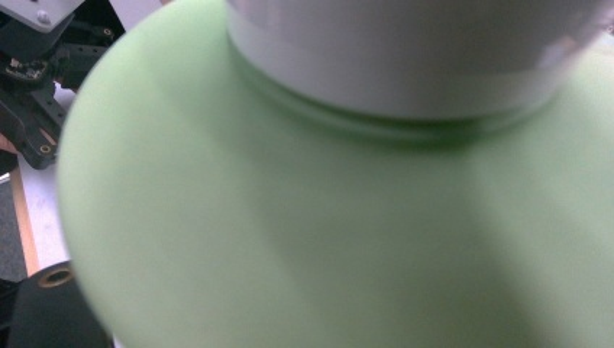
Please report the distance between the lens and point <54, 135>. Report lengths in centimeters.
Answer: 20.9 centimeters.
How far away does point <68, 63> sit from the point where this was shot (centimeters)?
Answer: 23.7 centimeters.
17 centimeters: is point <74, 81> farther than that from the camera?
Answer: Yes.
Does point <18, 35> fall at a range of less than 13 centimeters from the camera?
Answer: No.
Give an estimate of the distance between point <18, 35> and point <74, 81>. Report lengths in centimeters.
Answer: 5.7 centimeters.
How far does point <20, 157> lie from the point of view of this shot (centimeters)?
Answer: 26.4 centimeters.
